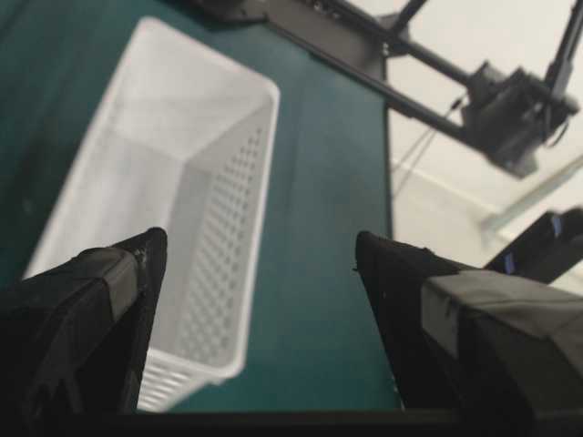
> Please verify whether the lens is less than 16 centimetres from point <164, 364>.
No.
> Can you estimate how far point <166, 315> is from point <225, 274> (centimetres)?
Close to 8.2 centimetres.
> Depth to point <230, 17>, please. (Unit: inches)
29.9 inches.
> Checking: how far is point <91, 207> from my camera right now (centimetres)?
Looks like 52.0 centimetres.
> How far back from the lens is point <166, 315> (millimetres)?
The depth is 496 millimetres.
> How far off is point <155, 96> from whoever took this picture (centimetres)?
I'd estimate 56.1 centimetres.
